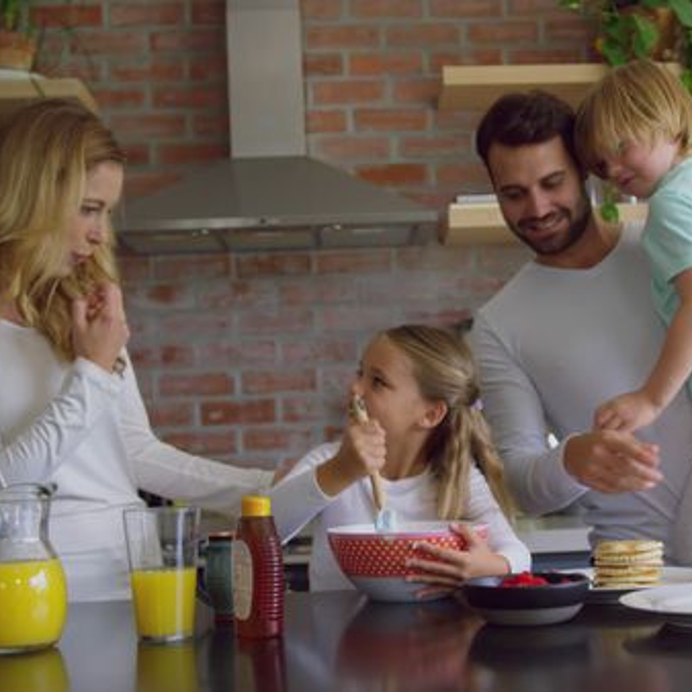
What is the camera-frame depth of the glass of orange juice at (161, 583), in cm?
137.9
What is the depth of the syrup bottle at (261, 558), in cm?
137.0
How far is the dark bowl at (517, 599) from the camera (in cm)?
132.6
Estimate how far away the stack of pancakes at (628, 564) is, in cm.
149.9
